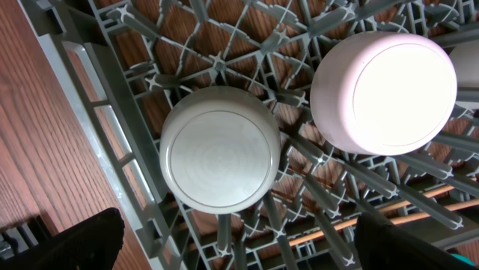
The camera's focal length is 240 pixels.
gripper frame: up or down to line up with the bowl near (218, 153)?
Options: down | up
down

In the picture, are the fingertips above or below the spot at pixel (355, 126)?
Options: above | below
below

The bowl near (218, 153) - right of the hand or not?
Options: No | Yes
No

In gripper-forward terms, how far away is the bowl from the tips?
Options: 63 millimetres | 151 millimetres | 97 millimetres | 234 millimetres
97 millimetres

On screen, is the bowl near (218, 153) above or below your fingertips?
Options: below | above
above

